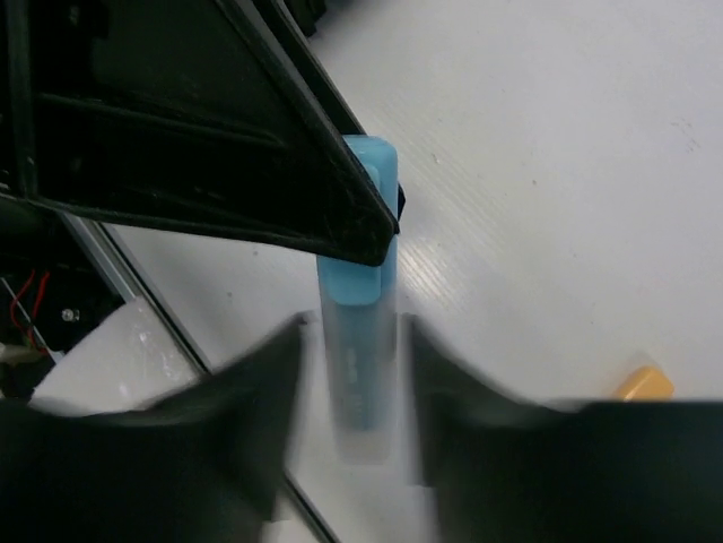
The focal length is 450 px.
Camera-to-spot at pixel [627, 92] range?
Approx. 33.3 centimeters
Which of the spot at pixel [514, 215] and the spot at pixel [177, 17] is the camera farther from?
The spot at pixel [514, 215]
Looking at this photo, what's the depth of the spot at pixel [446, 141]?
Approx. 34.7 centimeters
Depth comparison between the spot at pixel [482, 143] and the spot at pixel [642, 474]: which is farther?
The spot at pixel [482, 143]
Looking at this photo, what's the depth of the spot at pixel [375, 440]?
Approx. 32.0 centimeters
